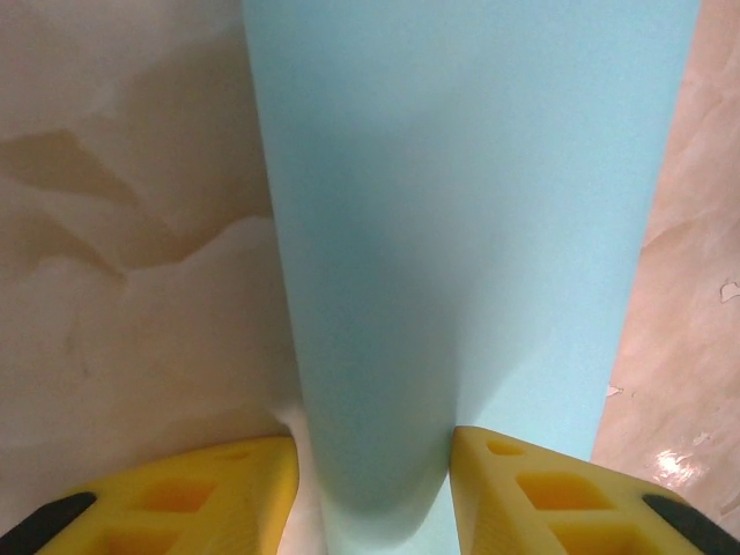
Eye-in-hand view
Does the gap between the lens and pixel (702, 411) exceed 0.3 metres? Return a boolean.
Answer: false
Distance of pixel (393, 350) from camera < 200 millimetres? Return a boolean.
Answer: true
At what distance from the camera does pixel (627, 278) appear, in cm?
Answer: 10.8 centimetres
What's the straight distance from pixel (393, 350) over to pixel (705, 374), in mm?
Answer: 130 millimetres
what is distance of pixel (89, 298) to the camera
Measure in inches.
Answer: 2.4 inches
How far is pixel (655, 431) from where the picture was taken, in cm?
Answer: 15.2 centimetres
